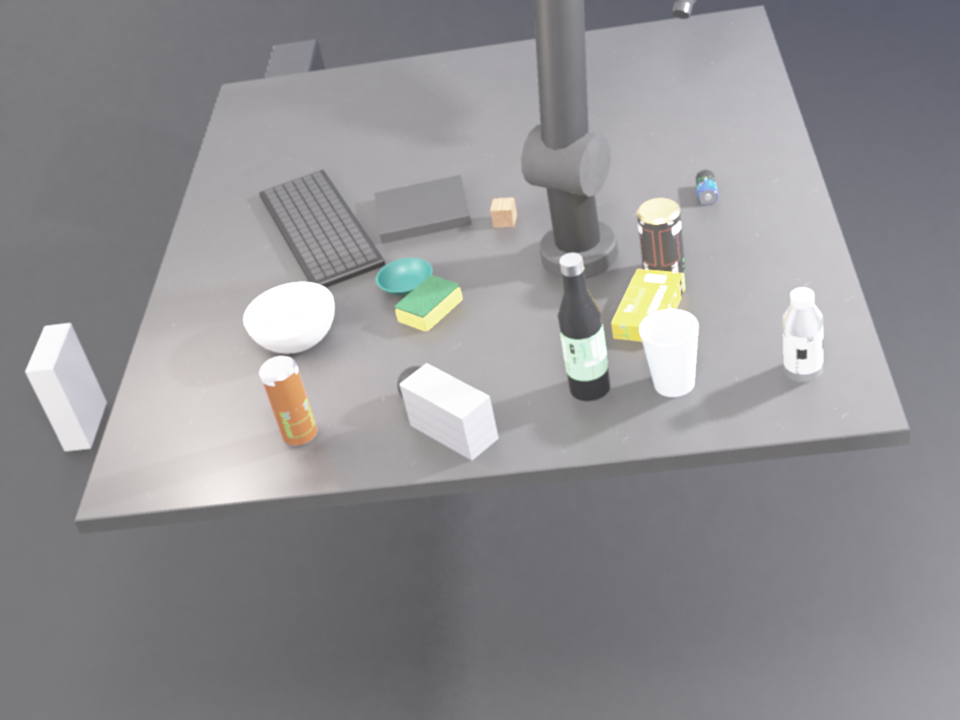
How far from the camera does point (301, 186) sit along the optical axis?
250.1 centimetres

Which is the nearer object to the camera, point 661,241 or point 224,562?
point 661,241

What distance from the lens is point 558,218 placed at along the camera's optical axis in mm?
2129

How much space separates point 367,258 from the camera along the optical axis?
2280mm

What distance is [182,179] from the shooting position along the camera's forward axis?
4.402m

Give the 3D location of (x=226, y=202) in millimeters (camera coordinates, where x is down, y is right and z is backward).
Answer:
(-298, -480, -2535)

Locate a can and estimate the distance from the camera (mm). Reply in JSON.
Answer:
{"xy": [288, 400], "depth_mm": 1904}

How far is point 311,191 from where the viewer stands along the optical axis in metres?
2.481

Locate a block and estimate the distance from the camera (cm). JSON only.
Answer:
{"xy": [449, 411], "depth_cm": 184.4}

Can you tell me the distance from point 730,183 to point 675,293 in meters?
0.350

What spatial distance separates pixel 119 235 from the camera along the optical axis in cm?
419.5

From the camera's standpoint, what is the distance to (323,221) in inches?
94.26

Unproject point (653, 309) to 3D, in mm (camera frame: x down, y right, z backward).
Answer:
(-76, 262, -2023)

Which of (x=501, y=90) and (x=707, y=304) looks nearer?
(x=707, y=304)

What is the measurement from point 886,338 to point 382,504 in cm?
127.5

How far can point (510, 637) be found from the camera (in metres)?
2.724

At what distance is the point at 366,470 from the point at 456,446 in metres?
0.133

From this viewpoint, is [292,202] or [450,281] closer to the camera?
[450,281]

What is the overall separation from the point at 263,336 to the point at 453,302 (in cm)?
31.1
